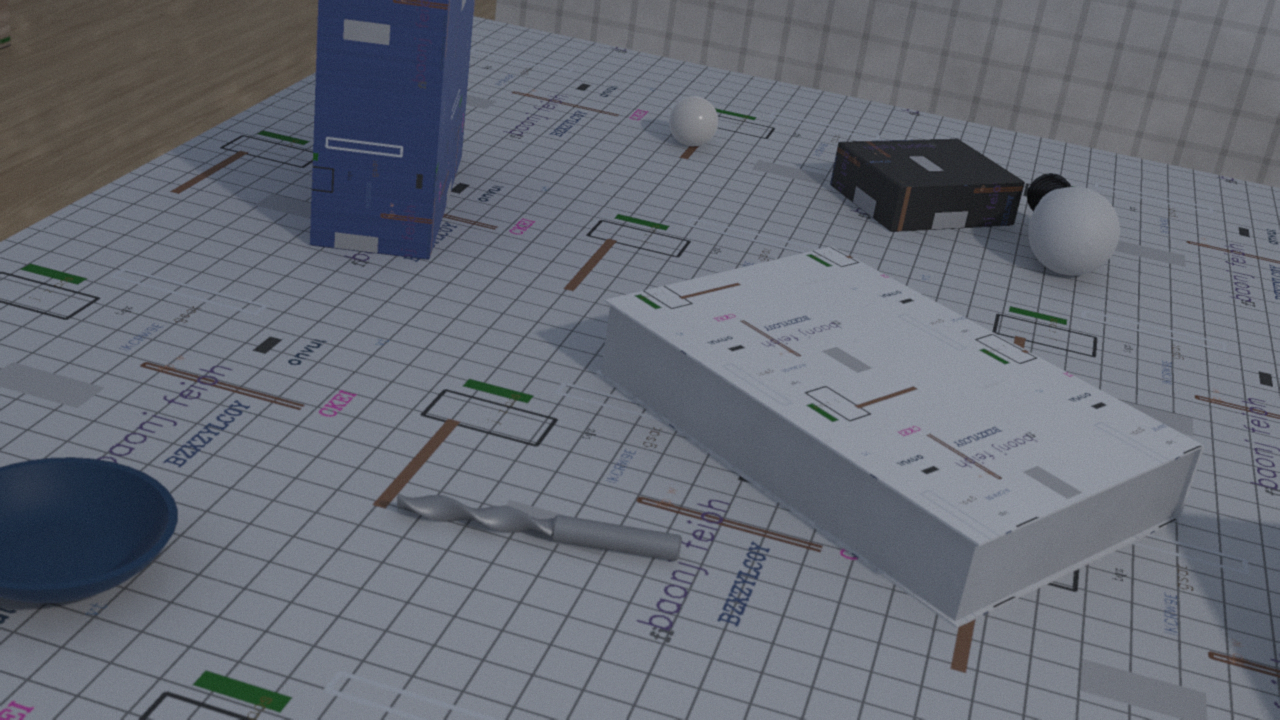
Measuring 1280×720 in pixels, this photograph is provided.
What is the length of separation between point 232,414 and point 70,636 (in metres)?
0.144

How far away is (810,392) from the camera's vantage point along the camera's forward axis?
613mm

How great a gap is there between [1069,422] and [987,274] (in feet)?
0.753

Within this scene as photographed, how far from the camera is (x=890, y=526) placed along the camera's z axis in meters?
0.564

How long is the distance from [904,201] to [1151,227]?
17.4 cm

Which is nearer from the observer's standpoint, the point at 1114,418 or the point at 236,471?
the point at 236,471

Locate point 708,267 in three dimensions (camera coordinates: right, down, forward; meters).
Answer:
(0.035, -0.047, 0.797)

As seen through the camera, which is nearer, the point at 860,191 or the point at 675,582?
the point at 675,582

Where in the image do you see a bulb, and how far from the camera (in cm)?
(1070,226), 82.1 cm

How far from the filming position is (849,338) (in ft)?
2.169

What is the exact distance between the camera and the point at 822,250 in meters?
0.743

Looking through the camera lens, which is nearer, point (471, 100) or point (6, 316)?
point (6, 316)

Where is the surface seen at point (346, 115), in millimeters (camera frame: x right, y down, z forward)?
(-136, -113, 727)

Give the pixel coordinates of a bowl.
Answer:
(78, 527)

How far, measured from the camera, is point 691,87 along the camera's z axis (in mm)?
1062

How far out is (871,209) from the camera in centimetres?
88.8

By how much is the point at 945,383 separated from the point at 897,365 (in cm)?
2.1

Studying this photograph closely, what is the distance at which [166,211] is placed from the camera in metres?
0.772

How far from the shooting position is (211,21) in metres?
4.020
